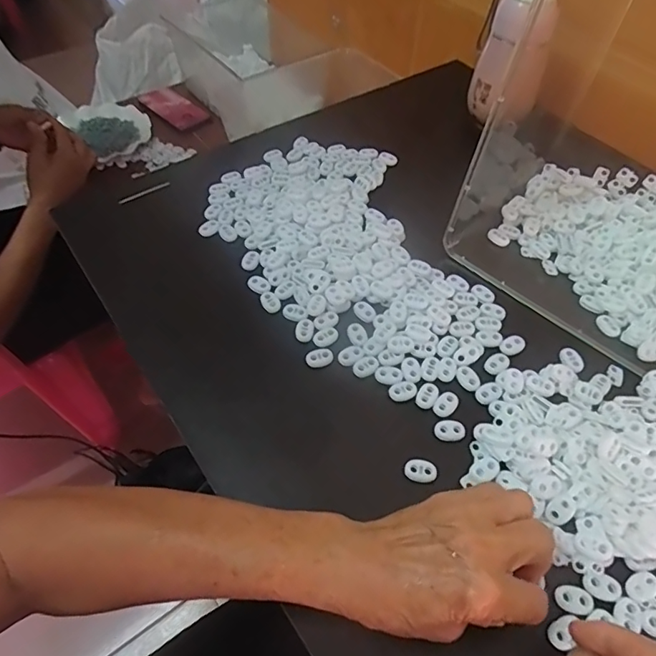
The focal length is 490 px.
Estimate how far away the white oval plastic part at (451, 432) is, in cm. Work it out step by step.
Edges: (433, 431), (465, 431)
Actual size ~ 2.4 cm
Size in the image = 465 - 433 = 32 px
Distance from the camera = focal length * actual size / size in the image = 490 * 2.4 / 32 = 36.8 cm
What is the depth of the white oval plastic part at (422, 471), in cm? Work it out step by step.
Edges: (403, 471), (437, 471)
Actual size ~ 2.4 cm
Size in the image = 437 - 403 = 34 px
Distance from the camera = focal length * actual size / size in the image = 490 * 2.4 / 34 = 34.6 cm
